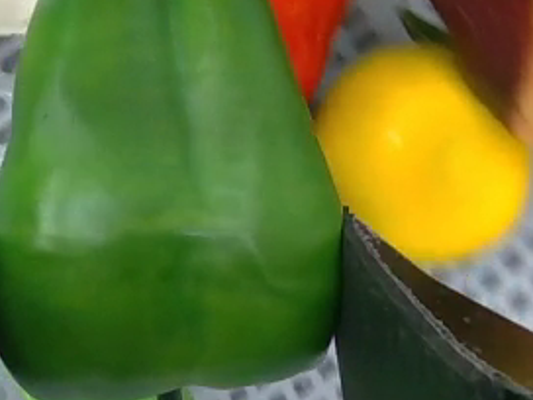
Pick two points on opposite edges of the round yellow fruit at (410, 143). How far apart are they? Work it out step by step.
Actual span ~ 7.3 cm
Edge pixels: (348, 67), (491, 244)
Span in pixels = sqrt((491 - 348)**2 + (244 - 67)**2) = 228 px
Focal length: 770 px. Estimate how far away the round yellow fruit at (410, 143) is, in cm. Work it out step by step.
Distance = focal length * actual span / span in pixels = 770 * 7.3 / 228 = 24.7 cm
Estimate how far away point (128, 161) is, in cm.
12.6
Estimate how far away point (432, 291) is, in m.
0.106
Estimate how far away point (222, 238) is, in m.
0.123
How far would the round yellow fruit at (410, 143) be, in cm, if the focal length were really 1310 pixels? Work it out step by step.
Distance = focal length * actual span / span in pixels = 1310 * 7.3 / 228 = 41.9 cm
